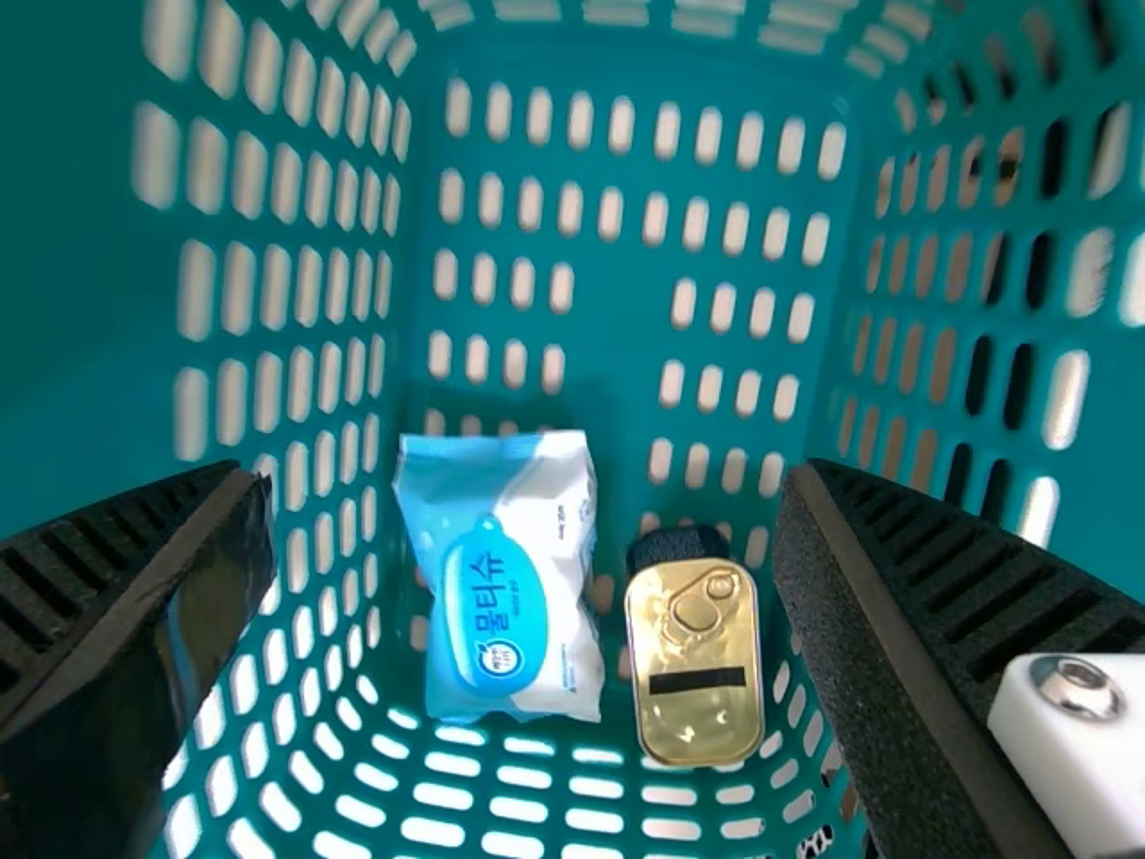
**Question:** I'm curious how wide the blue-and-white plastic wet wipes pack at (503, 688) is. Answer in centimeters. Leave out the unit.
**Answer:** 6.9

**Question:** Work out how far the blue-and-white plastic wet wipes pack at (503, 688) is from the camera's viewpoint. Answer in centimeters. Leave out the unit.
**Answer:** 30.4

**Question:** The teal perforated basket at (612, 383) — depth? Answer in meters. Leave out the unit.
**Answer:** 0.328

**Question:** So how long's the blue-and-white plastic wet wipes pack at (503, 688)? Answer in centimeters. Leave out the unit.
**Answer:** 12.2

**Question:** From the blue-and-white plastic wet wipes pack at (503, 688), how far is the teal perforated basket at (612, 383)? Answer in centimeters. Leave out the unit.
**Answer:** 14.4

